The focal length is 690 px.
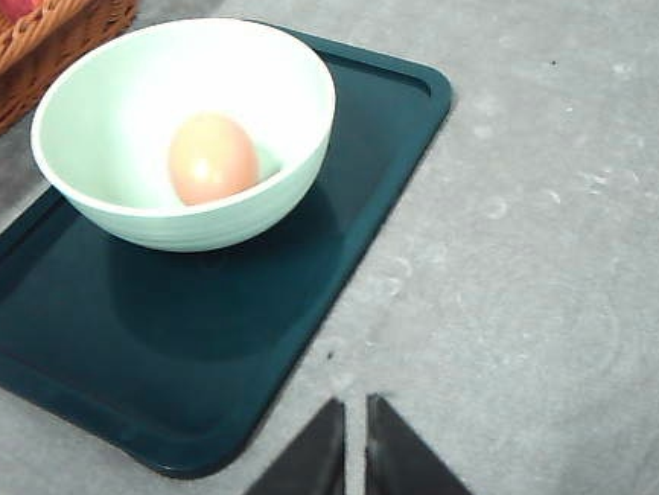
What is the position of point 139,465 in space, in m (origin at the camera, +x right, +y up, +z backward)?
(-0.074, -0.085, -0.273)

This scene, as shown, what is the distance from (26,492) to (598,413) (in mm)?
226

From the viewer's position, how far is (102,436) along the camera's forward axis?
275 millimetres

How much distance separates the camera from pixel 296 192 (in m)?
0.301

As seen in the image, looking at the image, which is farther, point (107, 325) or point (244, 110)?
point (244, 110)

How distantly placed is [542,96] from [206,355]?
0.242 m

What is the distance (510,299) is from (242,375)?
124 mm

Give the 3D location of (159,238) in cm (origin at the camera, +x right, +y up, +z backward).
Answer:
(-7.0, 0.4, -28.6)

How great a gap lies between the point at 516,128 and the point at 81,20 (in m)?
0.253

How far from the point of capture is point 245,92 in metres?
0.348

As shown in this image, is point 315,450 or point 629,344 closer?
point 315,450

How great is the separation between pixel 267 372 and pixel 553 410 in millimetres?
118

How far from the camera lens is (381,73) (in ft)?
1.343

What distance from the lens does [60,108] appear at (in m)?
0.310

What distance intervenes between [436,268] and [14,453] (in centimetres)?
19.5

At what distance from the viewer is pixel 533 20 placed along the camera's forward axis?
0.442 metres

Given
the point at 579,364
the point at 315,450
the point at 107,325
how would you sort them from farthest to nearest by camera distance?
the point at 107,325, the point at 579,364, the point at 315,450

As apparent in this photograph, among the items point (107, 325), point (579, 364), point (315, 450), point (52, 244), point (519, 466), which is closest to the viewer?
point (315, 450)

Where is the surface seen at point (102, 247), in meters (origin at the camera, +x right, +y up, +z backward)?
(-0.110, 0.000, -0.340)

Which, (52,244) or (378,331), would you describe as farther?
(52,244)

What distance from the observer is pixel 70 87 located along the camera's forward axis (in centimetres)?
31.5

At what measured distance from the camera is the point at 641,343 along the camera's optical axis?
29.3 centimetres

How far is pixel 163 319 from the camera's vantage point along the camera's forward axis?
0.311 m
